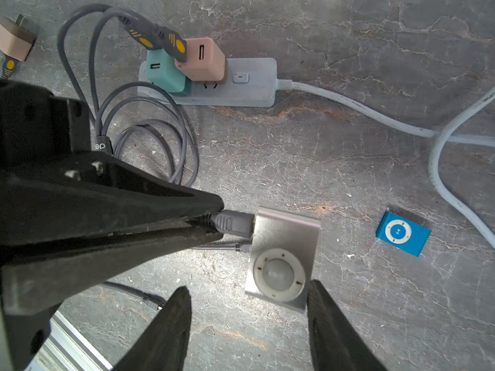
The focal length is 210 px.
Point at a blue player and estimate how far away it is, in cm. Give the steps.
Pixel: (403, 233)
Edges: (396, 247), (408, 220)
Apparent span = sqrt((408 - 396)**2 + (247 - 220)**2) = 30 px
Actual span ~ 2.8 cm
Distance = focal length * actual span / apparent span = 210 * 2.8 / 30 = 19.6 cm
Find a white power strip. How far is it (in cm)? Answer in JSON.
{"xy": [250, 82], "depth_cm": 23.4}
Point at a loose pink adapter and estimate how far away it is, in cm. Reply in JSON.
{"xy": [14, 39], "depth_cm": 33.2}
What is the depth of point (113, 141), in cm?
30.8
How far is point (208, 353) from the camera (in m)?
0.268
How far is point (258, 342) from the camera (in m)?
0.254
